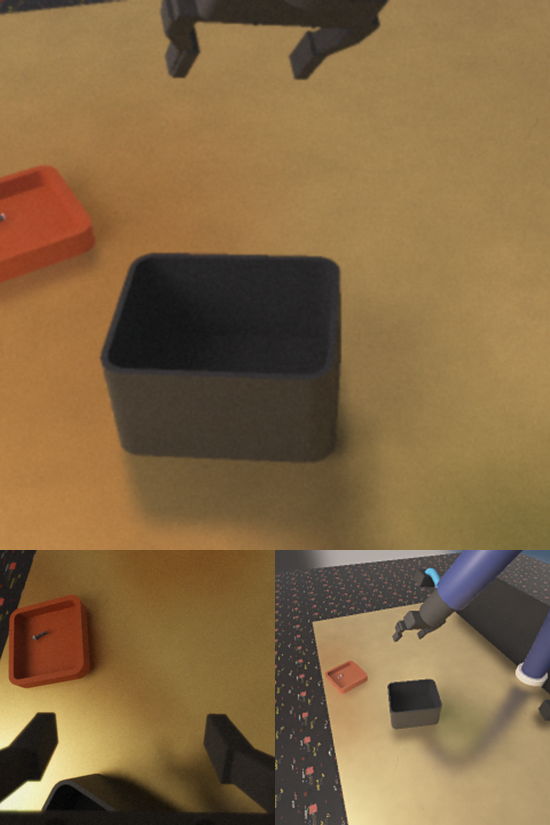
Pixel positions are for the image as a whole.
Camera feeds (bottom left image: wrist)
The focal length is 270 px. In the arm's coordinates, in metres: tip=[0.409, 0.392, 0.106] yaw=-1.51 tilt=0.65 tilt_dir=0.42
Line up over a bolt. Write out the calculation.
Bolt: pixel (39, 635)
Spot straight below the gripper: (171, 741)
Gap right in the image: about -0.158 m
Gap up in the image: about 0.129 m
Image right, in the arm's axes = (cos(yaw), sin(yaw)) = (cos(-1.51), sin(-1.51)) = (0.061, -0.998)
Image up, in the arm's axes = (-sin(yaw), cos(yaw)) = (0.998, 0.061)
Move = gap right * image right + gap up * image up = -0.158 * (0.061, -0.998) + 0.129 * (0.998, 0.061) = (0.119, 0.166) m
New position = tip + move = (0.409, 0.392) + (0.119, 0.166) = (0.528, 0.558) m
Distance to move = sqrt(0.119^2 + 0.166^2) = 0.204 m
Lined up already (within 0.02 m)? 0.204 >= 0.02, so no
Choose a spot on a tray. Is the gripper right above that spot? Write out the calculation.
Tray: pixel (50, 645)
Spot straight below the gripper: (171, 741)
Gap right in the image: about -0.146 m
Gap up in the image: about 0.116 m
Image right, in the arm's axes = (cos(yaw), sin(yaw)) = (cos(-1.51), sin(-1.51)) = (0.061, -0.998)
Image up, in the arm's axes = (-sin(yaw), cos(yaw)) = (0.998, 0.061)
Move = gap right * image right + gap up * image up = -0.146 * (0.061, -0.998) + 0.116 * (0.998, 0.061) = (0.107, 0.153) m
New position = tip + move = (0.409, 0.392) + (0.107, 0.153) = (0.516, 0.545) m
Distance to move = sqrt(0.107^2 + 0.153^2) = 0.187 m
Lined up (within 0.02 m)? 0.187 >= 0.02, so no
